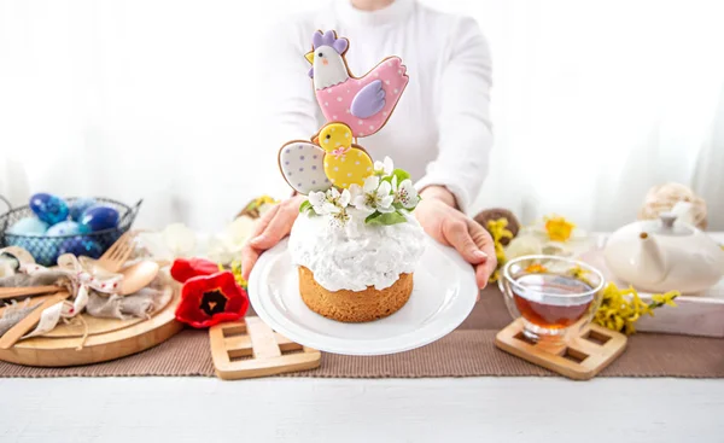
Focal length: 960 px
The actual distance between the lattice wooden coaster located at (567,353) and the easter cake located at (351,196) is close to 30 cm.
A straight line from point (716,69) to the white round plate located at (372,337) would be 75 cm long.
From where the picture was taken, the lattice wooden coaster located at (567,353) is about 96 cm away.
